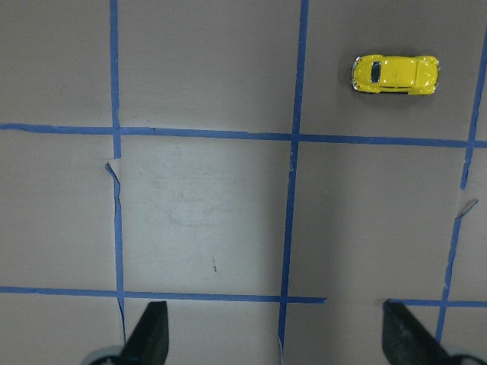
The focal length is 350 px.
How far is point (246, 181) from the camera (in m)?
0.491
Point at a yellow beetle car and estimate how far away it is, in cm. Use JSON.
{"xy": [377, 74], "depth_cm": 43.2}
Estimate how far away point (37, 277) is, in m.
0.515
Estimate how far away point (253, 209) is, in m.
0.499
